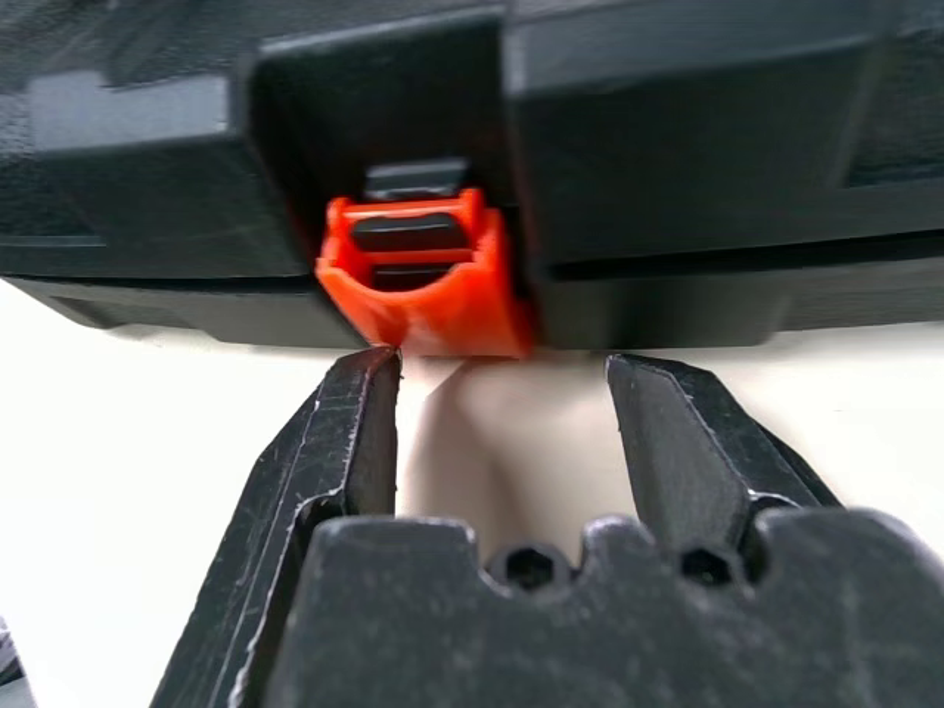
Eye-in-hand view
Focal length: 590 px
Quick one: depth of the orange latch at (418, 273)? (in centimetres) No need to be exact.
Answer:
roughly 9 centimetres
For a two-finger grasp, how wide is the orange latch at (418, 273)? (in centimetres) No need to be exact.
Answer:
roughly 3 centimetres
